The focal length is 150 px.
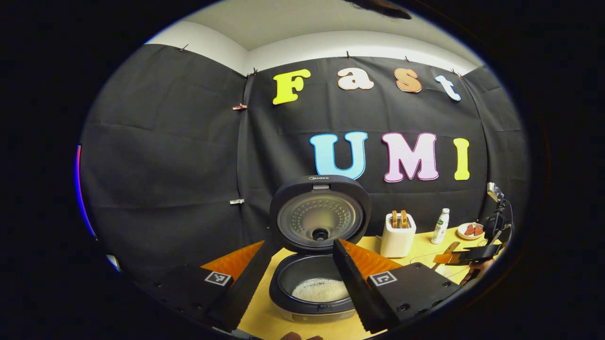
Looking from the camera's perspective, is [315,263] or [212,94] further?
[212,94]

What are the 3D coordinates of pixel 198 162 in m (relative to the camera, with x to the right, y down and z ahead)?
(-0.587, -0.061, 0.712)

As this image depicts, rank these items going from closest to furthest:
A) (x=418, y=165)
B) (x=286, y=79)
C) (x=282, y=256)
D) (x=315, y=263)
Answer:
(x=315, y=263), (x=282, y=256), (x=418, y=165), (x=286, y=79)

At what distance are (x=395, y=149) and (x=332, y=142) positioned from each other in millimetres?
382

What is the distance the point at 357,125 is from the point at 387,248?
2.479 feet

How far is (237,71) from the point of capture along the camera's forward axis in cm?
100.2

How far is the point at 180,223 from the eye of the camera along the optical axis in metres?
0.56

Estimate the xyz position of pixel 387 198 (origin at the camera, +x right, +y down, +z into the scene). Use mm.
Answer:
(492, 170, 761)

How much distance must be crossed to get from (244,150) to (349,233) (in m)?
0.91

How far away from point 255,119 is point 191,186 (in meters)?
0.68

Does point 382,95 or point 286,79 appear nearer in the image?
point 382,95

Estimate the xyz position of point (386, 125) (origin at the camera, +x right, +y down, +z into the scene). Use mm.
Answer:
(502, -315, 758)

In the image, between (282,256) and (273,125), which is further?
(273,125)

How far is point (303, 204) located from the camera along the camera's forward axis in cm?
34.1

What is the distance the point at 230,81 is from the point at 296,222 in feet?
3.97

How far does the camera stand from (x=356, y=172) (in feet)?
2.71

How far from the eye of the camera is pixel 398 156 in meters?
0.74

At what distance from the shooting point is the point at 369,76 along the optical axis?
0.76 meters

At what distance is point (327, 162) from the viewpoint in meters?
0.88

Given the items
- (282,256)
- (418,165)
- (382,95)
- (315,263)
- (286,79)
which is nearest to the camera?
(315,263)

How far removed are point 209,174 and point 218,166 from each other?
0.305 ft

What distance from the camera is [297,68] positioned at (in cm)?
91.1

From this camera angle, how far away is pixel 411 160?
2.305ft
